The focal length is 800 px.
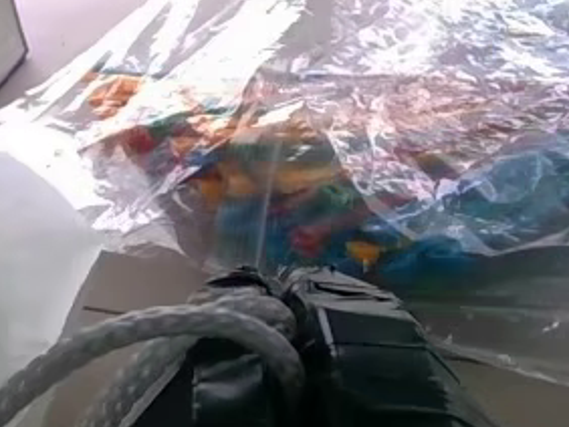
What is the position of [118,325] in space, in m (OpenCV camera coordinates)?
(-0.017, 0.011, 0.079)

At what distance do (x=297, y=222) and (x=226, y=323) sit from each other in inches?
7.36

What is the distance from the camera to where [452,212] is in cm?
25.2

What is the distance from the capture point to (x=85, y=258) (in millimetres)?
249

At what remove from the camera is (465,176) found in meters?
0.256

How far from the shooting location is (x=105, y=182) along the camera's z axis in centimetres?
30.3

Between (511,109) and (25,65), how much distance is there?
1.004ft

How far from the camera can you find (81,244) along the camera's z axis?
0.253 metres

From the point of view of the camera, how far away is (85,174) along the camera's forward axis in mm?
308

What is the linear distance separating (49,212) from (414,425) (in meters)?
0.209

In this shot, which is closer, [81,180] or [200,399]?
[200,399]

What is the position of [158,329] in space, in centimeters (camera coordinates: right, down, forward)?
(-1.2, 1.1, 7.7)

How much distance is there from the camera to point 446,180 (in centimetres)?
25.6

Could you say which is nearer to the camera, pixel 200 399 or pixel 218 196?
pixel 200 399

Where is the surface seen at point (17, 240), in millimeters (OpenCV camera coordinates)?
(-83, 8, 240)

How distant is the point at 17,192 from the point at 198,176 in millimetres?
63

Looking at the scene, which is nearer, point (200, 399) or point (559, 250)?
point (200, 399)

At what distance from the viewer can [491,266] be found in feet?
0.825

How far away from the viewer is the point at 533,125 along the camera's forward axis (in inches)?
10.61

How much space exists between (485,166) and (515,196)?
0.044 ft

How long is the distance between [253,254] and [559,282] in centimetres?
9.4
